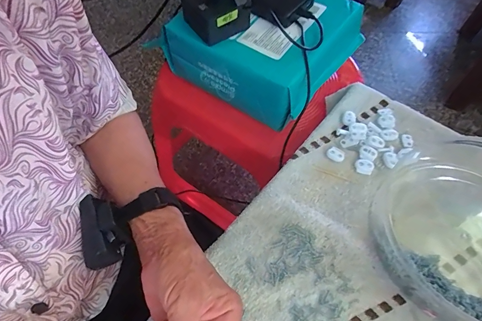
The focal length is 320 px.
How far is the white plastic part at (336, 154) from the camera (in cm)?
42.1
